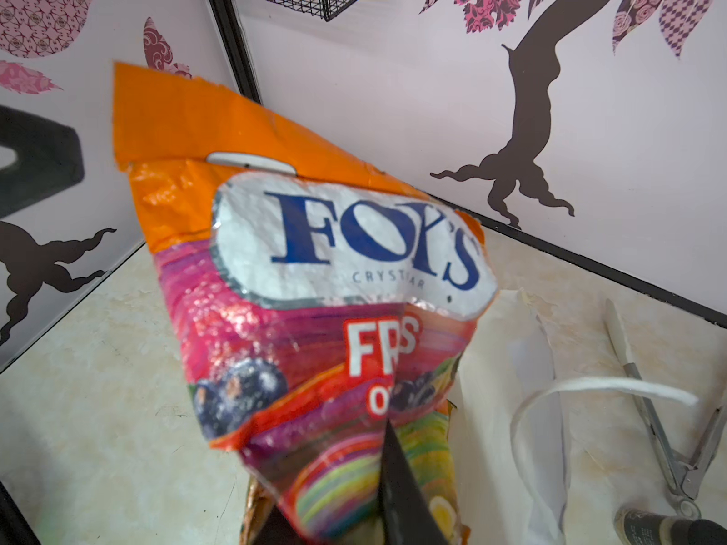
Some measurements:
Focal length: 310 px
I wonder if the point at 681,234 is further away from the camera than the point at 214,394. Return a boolean. -> True
Camera-to-point at 688,459 range, in cm? Roughly is fine. -> Approximately 40 centimetres.
Where along the depth axis is the point at 342,156, counting from the camera, in cm? Roughly is fine. -> Approximately 9 centimetres.
